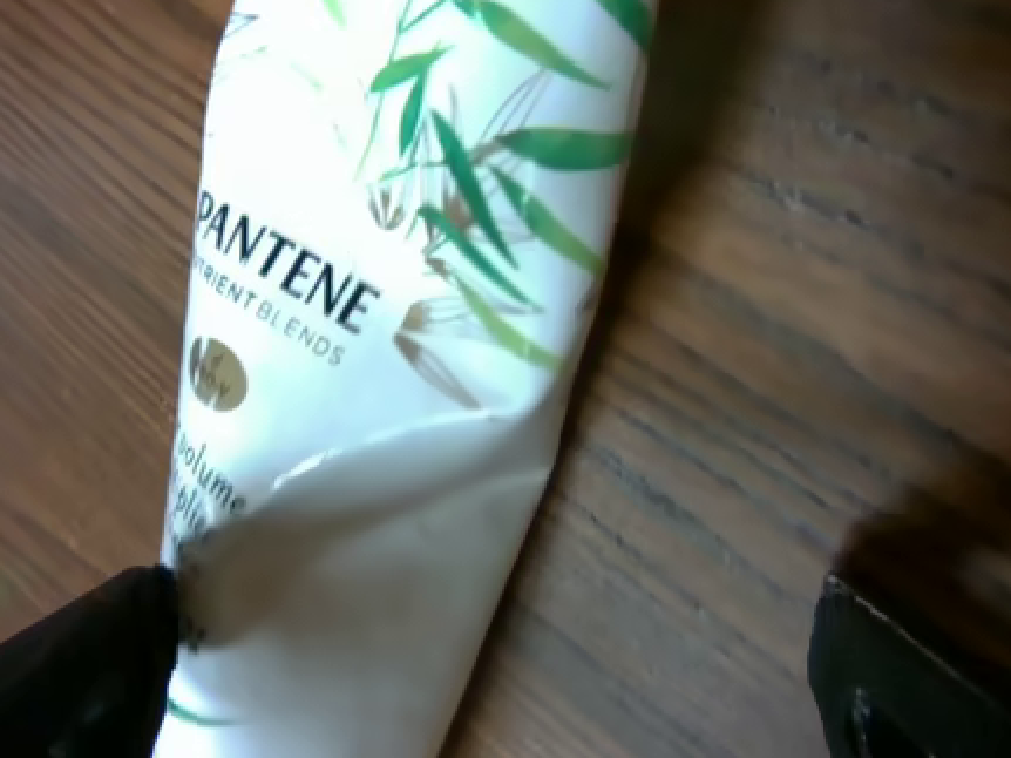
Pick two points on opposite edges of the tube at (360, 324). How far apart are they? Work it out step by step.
Real span ≈ 5.1 cm
Edges: (190, 292), (573, 366)
Span in the image = sqrt((573 - 190)^2 + (366 - 292)^2) = 390 px
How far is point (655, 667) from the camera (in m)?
0.115
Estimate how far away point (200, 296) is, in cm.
9.9
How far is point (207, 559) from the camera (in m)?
0.097
